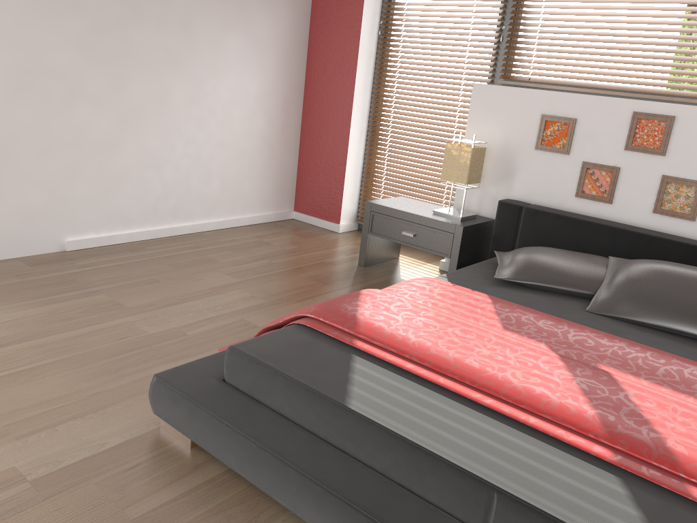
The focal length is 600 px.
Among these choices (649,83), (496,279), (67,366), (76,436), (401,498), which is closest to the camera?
(401,498)

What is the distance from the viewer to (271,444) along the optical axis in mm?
1609

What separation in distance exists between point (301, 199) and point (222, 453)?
334 cm

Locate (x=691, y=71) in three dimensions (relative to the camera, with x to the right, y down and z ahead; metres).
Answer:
(1.82, -1.00, 3.20)

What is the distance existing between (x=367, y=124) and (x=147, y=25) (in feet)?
5.65

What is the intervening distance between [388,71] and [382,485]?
348cm

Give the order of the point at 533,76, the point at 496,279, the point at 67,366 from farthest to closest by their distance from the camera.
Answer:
the point at 533,76, the point at 496,279, the point at 67,366

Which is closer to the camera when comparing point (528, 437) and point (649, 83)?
point (528, 437)

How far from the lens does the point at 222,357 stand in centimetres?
205

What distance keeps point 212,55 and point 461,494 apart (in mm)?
3386

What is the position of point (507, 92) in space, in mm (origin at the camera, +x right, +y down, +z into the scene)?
(935, -995, 3552)

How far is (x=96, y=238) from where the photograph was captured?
12.0 ft

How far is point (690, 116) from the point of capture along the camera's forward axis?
2.98 metres

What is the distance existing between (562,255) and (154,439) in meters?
1.98

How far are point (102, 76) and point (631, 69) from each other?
298cm

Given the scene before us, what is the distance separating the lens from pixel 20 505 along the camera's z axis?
61.1 inches

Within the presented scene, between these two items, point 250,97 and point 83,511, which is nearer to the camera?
point 83,511

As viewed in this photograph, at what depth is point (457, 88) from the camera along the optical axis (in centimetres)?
406

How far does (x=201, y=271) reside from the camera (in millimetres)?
3451

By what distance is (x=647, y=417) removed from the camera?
5.33 feet

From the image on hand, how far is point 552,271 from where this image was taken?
276 centimetres

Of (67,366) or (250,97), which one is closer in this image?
(67,366)

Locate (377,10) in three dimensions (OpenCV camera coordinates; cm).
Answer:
(21, -180, 434)
